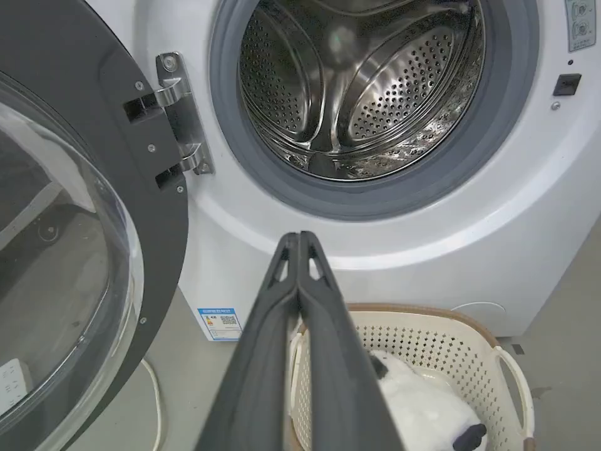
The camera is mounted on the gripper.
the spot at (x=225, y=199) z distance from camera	0.42 meters
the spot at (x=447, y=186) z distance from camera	0.39 meters
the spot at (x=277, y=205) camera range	0.43 meters
